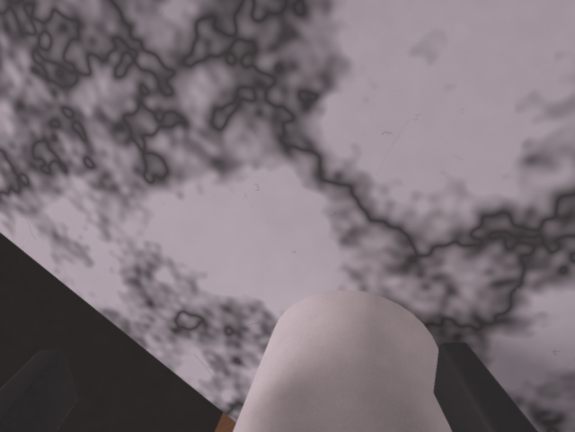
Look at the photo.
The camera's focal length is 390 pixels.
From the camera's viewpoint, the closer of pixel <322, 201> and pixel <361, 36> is pixel <361, 36>.
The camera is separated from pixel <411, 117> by 12.8 centimetres.
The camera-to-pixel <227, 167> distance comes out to 15.1 centimetres.
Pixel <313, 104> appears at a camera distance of 13.4 centimetres.
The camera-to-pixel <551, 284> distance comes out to 14.0 centimetres.
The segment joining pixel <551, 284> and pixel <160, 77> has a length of 16.1 centimetres.
